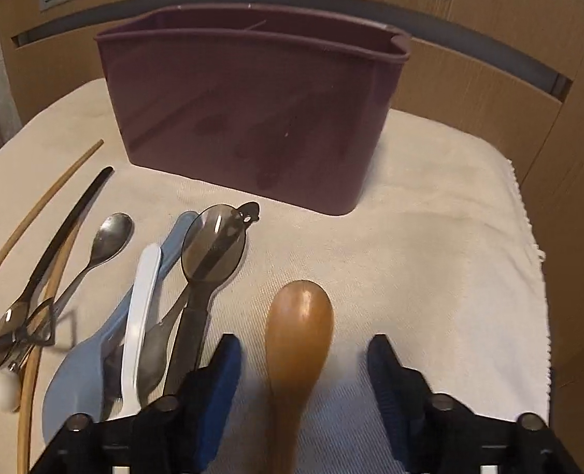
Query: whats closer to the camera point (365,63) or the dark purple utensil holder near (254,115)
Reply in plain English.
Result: Point (365,63) is in front.
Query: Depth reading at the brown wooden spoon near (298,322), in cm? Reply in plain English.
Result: Looks like 13.4cm.
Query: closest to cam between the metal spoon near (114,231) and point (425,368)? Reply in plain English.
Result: Point (425,368), by the look of it.
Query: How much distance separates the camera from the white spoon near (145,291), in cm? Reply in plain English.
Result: I'd estimate 13.9cm.
